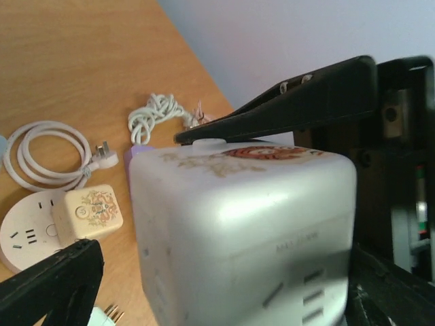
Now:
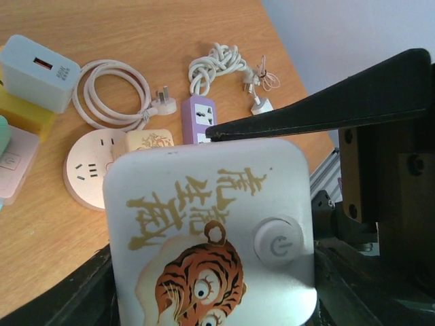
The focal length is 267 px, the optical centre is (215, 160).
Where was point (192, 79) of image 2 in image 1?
[132, 129]
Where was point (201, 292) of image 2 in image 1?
out of view
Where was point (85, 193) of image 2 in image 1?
[23, 261]
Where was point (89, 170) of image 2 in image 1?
[27, 237]
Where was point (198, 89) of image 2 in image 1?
[139, 139]
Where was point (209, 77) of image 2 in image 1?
[148, 126]
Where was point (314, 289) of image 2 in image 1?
moved
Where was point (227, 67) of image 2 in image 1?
[165, 114]
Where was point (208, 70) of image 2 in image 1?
[147, 119]
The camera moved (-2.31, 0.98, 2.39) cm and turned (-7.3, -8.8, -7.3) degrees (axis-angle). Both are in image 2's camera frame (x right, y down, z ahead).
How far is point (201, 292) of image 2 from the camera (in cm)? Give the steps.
Match in image 1: out of view, so can't triangulate
Depth ≈ 6.9 cm
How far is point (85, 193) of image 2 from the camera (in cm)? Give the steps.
Match in image 1: (23, 261)
Lens distortion: small
With the camera's turn undone = (23, 261) rotated by (7.3, 8.8, 7.3) degrees = (77, 197)
Disparity in x = 77 - 85 = -8 px, too small to triangulate
Depth ≈ 29.9 cm
